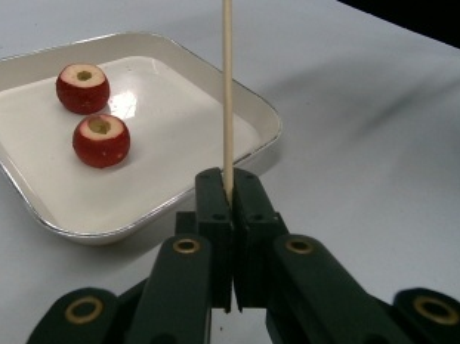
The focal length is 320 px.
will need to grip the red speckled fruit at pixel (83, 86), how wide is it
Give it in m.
0.029
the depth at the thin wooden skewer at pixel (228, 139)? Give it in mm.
91
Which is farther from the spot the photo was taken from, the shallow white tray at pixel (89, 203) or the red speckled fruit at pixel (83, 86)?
red speckled fruit
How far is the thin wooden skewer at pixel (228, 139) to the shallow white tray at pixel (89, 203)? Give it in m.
0.090
